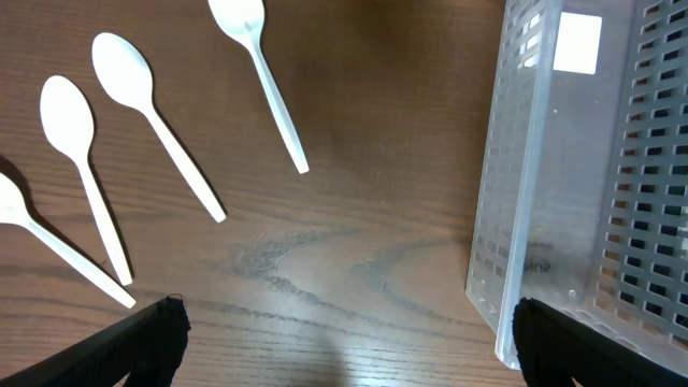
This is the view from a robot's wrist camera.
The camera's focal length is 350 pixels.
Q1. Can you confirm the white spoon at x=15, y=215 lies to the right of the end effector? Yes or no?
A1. no

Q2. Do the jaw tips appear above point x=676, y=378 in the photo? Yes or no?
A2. yes

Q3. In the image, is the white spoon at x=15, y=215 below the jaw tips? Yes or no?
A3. no

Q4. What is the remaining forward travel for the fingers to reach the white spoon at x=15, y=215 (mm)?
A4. 159mm

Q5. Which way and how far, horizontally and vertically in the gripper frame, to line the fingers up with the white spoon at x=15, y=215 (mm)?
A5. 253mm left, 59mm down

